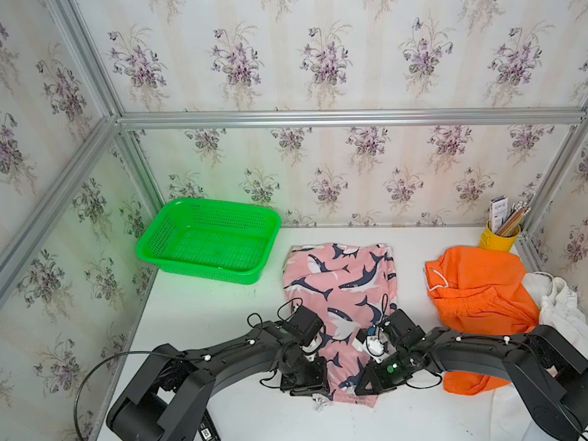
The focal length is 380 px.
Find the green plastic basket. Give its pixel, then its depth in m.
(220, 241), 1.187 m
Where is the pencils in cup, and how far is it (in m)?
(505, 219), 1.090 m
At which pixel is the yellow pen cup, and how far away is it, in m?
(488, 239), 1.083 m
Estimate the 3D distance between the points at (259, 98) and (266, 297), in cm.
52.7
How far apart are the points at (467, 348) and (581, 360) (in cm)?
15.5
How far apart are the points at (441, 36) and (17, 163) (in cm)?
90.2
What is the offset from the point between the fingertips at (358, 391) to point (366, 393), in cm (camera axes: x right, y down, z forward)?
1.6, -0.7, -3.6
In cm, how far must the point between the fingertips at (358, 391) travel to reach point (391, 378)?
11.7
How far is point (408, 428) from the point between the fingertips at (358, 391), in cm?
13.5
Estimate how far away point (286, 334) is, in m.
0.678
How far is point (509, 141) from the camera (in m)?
1.055
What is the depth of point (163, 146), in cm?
105.3
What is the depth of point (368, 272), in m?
1.117
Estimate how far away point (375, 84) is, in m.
0.937
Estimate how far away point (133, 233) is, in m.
1.082
